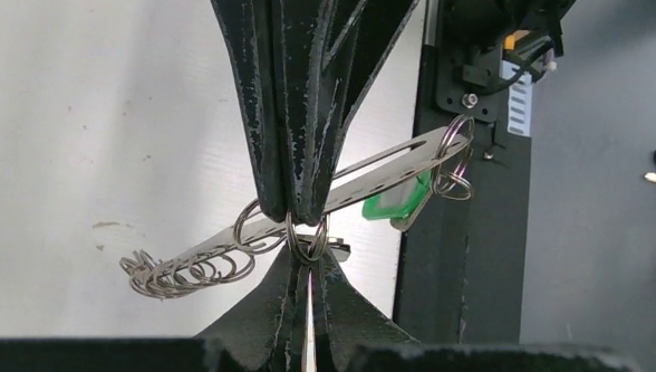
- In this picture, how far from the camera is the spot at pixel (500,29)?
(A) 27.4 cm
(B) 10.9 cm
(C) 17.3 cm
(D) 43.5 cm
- D
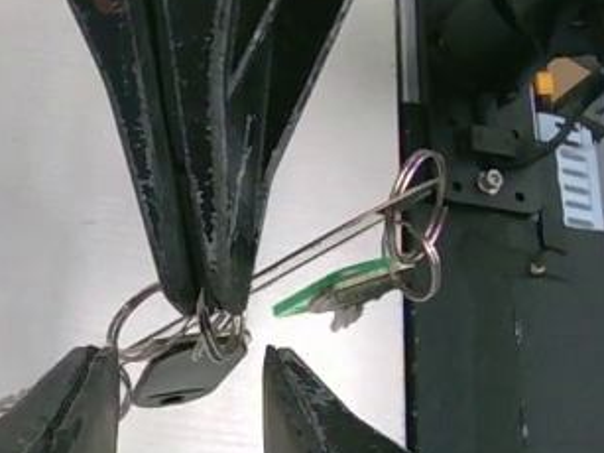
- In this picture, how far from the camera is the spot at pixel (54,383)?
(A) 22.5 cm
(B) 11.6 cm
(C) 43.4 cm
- B
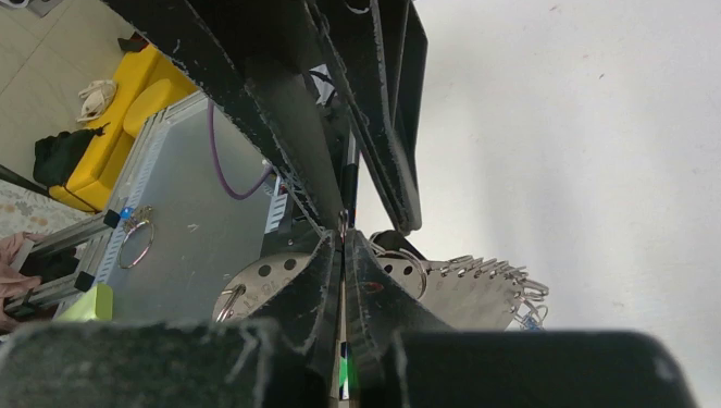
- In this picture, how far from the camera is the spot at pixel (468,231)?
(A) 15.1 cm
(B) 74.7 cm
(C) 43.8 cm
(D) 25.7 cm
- C
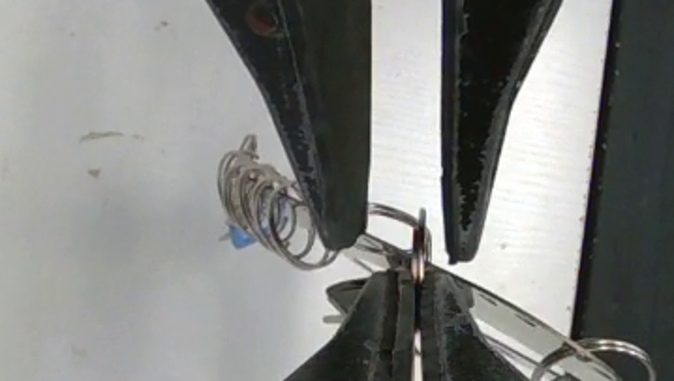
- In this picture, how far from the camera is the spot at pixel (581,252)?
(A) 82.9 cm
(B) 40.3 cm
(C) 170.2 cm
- B
